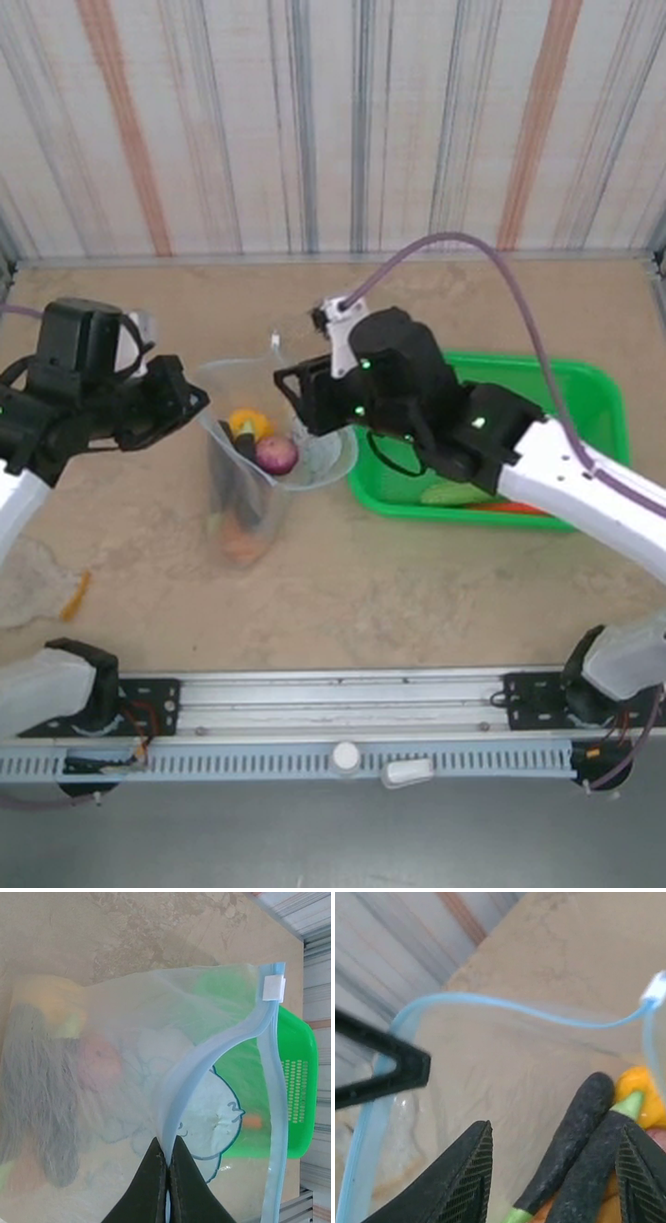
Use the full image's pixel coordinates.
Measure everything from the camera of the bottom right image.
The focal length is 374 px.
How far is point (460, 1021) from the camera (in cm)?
59.0
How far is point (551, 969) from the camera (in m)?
0.578
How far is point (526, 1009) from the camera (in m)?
0.548
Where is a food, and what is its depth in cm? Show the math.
Location: (574, 1122)
Edges: (525, 1222), (609, 1077)
Size in pixels = √((609 - 525)² + (1222 - 1077)²) = 168 px
True size ≈ 14.7 cm
Depth = focal length · true size / size in pixels = 374 · 14.7 / 168 = 32.7 cm
